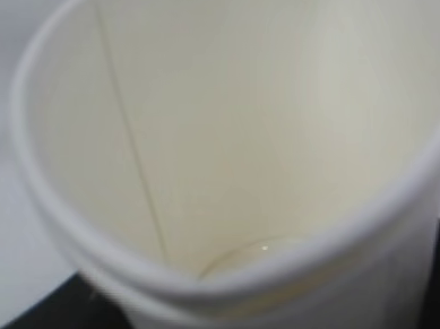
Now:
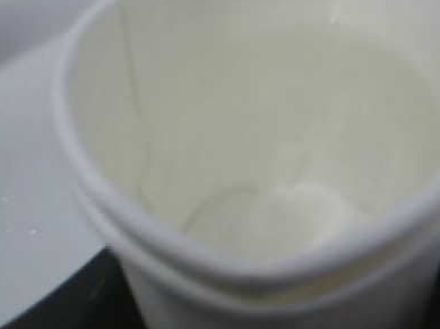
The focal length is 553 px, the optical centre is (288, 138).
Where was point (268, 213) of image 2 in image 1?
out of view
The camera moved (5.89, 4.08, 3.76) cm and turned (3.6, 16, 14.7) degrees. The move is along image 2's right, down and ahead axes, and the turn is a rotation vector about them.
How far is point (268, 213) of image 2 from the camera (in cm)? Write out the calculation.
In image 1: out of view, so can't triangulate
Depth by eye: about 14.5 cm
